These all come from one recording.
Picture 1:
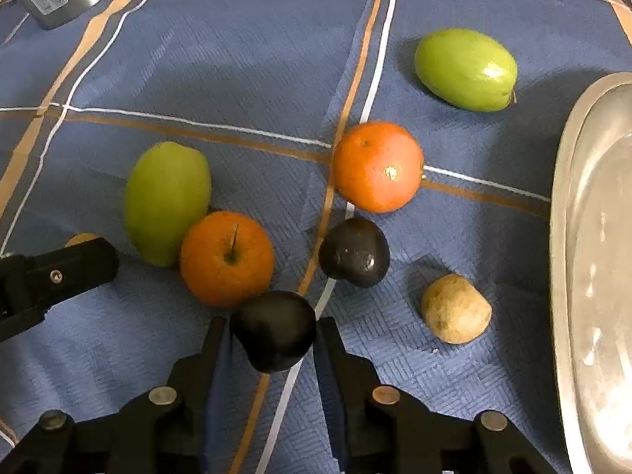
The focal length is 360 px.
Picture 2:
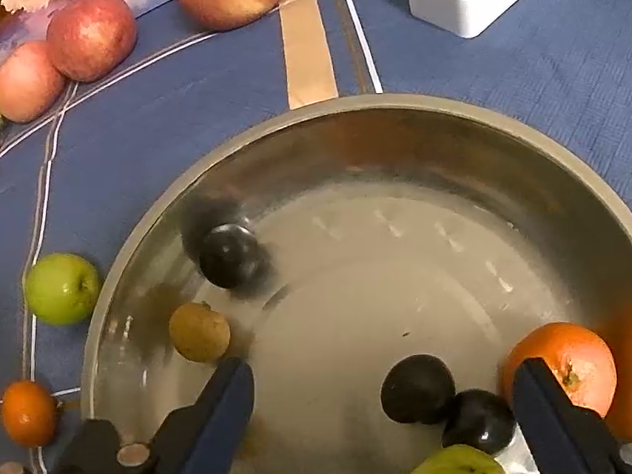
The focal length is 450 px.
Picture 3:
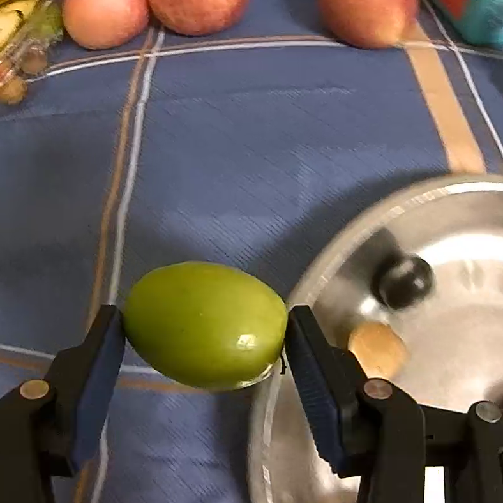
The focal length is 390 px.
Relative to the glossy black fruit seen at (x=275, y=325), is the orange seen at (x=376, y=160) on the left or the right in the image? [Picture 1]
Right

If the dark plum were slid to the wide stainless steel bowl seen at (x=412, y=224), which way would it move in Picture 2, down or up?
Up

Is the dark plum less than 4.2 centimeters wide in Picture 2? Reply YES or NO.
YES

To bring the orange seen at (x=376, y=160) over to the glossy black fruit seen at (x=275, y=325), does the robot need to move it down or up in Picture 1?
Down

